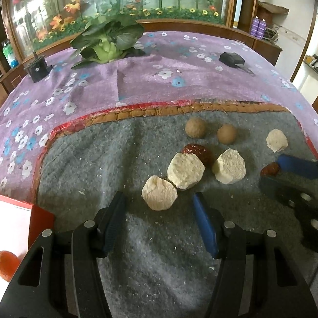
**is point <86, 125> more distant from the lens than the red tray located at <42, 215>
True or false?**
True.

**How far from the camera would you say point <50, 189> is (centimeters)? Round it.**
About 12cm.

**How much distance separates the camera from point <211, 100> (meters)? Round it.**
About 0.18m.

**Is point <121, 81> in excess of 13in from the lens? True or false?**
False.

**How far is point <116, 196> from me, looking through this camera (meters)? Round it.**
About 0.11m.

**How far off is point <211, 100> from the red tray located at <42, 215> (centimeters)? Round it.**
About 23cm.

